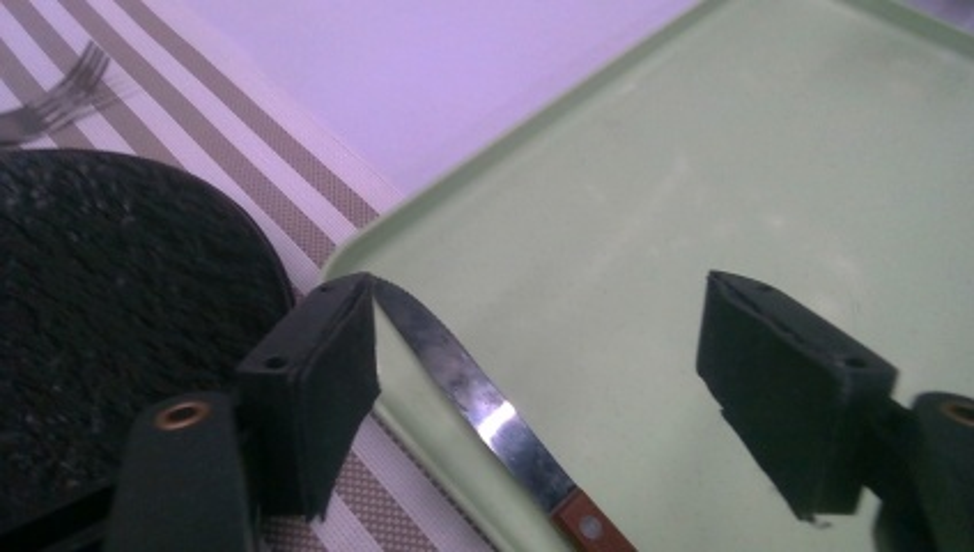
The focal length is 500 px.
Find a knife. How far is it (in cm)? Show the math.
Location: (508, 438)
Edges: (480, 435), (512, 408)
Span in pixels = sqrt((512 - 480)^2 + (435 - 408)^2) = 42 px
Actual span ≈ 1.3 cm
Distance from the camera = focal length * actual span / span in pixels = 500 * 1.3 / 42 = 15.5 cm
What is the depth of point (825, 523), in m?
0.153
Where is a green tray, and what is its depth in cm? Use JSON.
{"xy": [756, 155], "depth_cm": 23.9}
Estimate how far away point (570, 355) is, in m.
0.179
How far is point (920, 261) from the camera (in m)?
0.210
